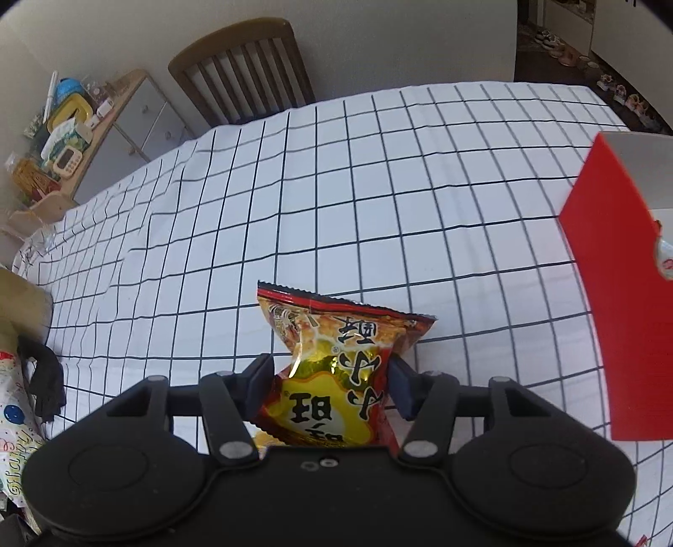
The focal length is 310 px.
How far off is the spot at (460, 368) from the spot at (235, 311)? In meters, please. Answer: Looks like 0.198 metres.
How far off is the spot at (573, 181) from the spot at (297, 418)? In meters, please. Answer: Looks like 0.331 metres.
How far off is the spot at (169, 206) from the spot at (382, 194)? In meters, please. Answer: Looks like 0.273 metres.
Is the gap between the camera and the spot at (568, 448) smaller than 0.022 metres? Answer: No.
